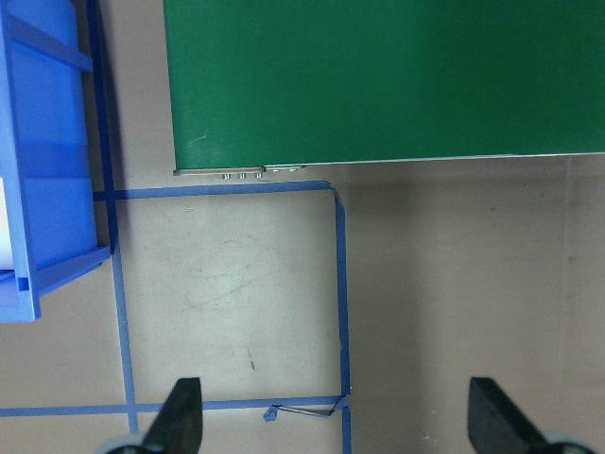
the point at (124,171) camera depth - 45.5 centimeters
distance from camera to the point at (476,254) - 46.8 centimeters
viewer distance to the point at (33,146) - 35.4 centimeters
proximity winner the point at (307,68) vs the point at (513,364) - the point at (307,68)
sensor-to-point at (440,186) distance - 45.8 centimeters
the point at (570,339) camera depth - 48.1 centimeters
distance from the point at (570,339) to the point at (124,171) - 51.3 centimeters
